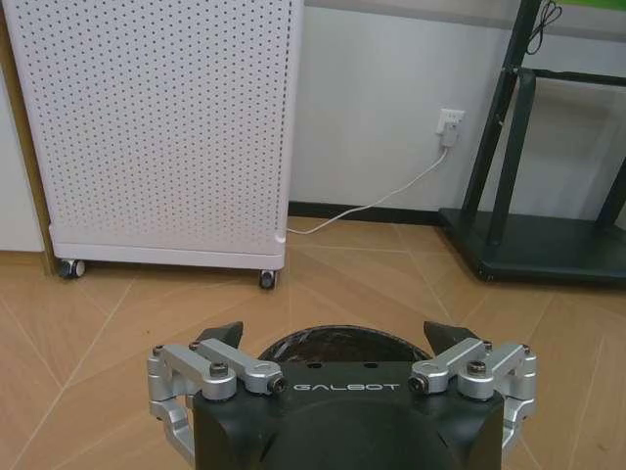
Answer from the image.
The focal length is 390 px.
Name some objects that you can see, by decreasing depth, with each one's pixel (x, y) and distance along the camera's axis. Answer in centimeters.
- white wall outlet: [450, 116], 133.1 cm
- white power plug: [450, 133], 133.0 cm
- black metal stand: [499, 244], 119.5 cm
- white pegboard rack: [161, 129], 81.8 cm

